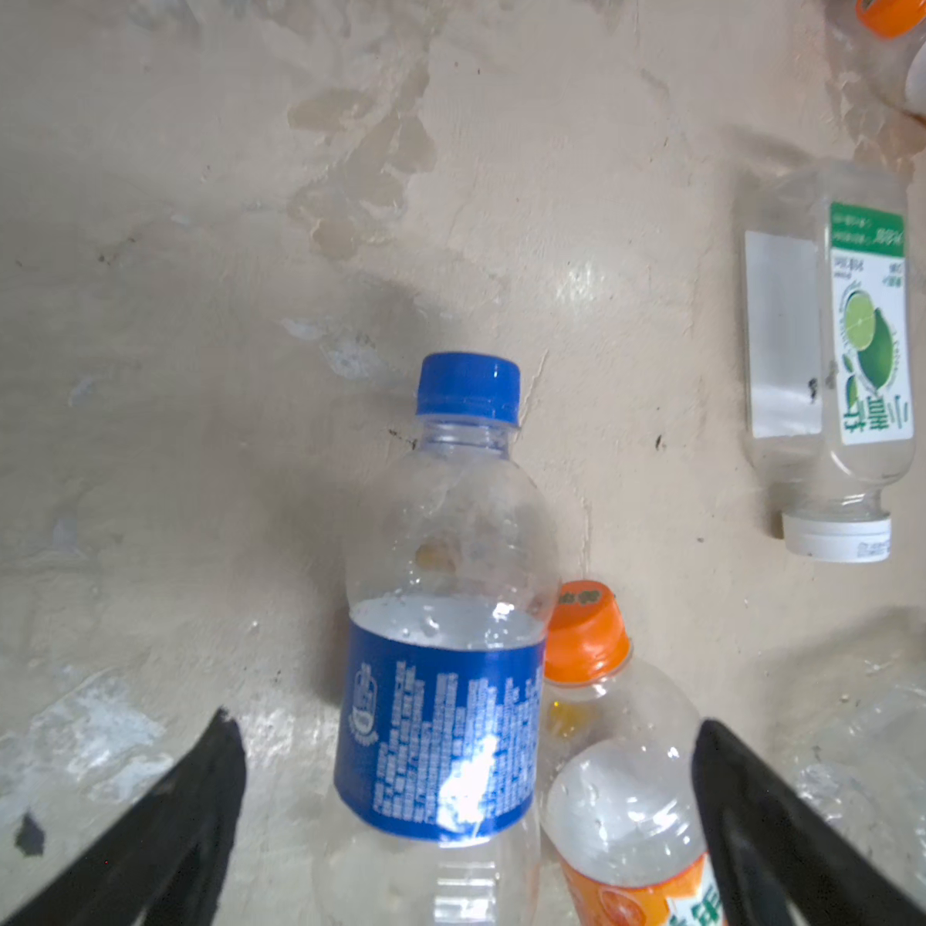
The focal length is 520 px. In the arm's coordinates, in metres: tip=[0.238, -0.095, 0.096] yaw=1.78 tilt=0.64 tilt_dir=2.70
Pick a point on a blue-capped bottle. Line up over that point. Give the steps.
Blue-capped bottle: pixel (427, 853)
Going straight down, the gripper lands at: (406, 678)
Error right in the picture ~ 0.006 m
Error up in the picture ~ -0.041 m
Picture right, in the arm's axes = (cos(yaw), sin(yaw)) = (cos(1.78), sin(1.78)) = (-0.208, 0.978)
Picture up, in the arm's axes = (-sin(yaw), cos(yaw)) = (-0.978, -0.208)
Move = error right * picture right + error up * picture up = 0.006 * (-0.208, 0.978) + (-0.041) * (-0.978, -0.208) = (0.039, 0.014) m
Goal = tip + move = (0.238, -0.095) + (0.039, 0.014) = (0.277, -0.081) m
Distance to move = sqrt(0.039**2 + 0.014**2) = 0.041 m
Already lined up (within 0.02 m)? 0.041 >= 0.02, so no
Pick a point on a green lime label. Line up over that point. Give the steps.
Green lime label: pixel (870, 268)
Going straight down, the gripper lands at: (406, 678)
Error right in the picture ~ 0.206 m
Error up in the picture ~ 0.125 m
Picture right, in the arm's axes = (cos(yaw), sin(yaw)) = (cos(1.78), sin(1.78)) = (-0.208, 0.978)
Picture up, in the arm's axes = (-sin(yaw), cos(yaw)) = (-0.978, -0.208)
Move = error right * picture right + error up * picture up = 0.206 * (-0.208, 0.978) + 0.125 * (-0.978, -0.208) = (-0.165, 0.175) m
Goal = tip + move = (0.238, -0.095) + (-0.165, 0.175) = (0.073, 0.080) m
Distance to move = sqrt((-0.165)**2 + 0.175**2) = 0.241 m
Already lined up (within 0.02 m)? 0.241 >= 0.02, so no
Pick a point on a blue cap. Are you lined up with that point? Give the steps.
Blue cap: pixel (468, 383)
Going straight down, the gripper lands at: (406, 678)
Error right in the picture ~ 0.021 m
Error up in the picture ~ 0.069 m
Picture right, in the arm's axes = (cos(yaw), sin(yaw)) = (cos(1.78), sin(1.78)) = (-0.208, 0.978)
Picture up, in the arm's axes = (-sin(yaw), cos(yaw)) = (-0.978, -0.208)
Move = error right * picture right + error up * picture up = 0.021 * (-0.208, 0.978) + 0.069 * (-0.978, -0.208) = (-0.072, 0.006) m
Goal = tip + move = (0.238, -0.095) + (-0.072, 0.006) = (0.166, -0.089) m
Distance to move = sqrt((-0.072)**2 + 0.006**2) = 0.072 m
Lined up (within 0.02 m)? 0.072 >= 0.02, so no
